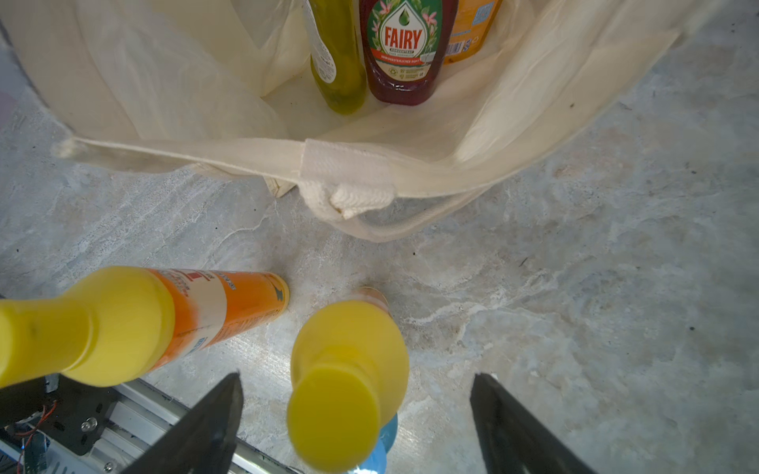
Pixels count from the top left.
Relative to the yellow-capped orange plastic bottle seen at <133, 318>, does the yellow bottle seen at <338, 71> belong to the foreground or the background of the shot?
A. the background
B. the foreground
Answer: A. the background
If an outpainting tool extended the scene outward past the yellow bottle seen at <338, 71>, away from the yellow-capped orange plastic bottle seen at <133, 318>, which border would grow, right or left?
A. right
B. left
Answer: A. right
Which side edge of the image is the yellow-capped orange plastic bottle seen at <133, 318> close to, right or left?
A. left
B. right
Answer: A. left
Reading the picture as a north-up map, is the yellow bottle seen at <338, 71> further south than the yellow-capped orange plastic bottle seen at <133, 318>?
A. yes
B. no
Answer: B. no
